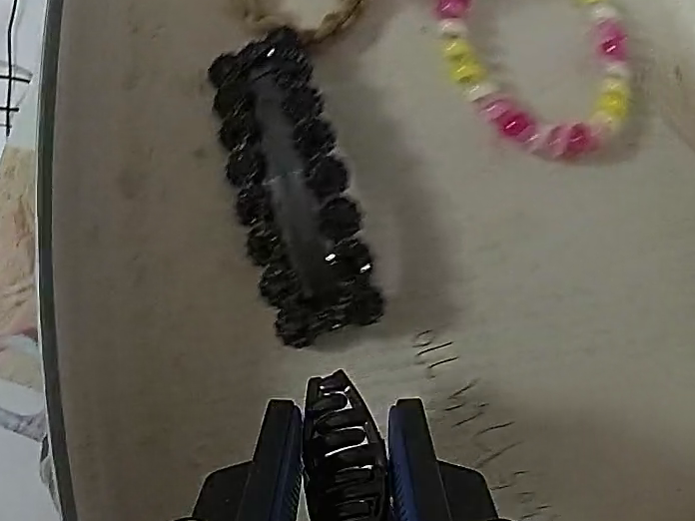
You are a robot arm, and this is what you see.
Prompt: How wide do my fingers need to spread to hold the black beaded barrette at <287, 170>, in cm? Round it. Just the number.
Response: 3

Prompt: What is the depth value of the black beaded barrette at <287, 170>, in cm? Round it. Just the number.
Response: 15

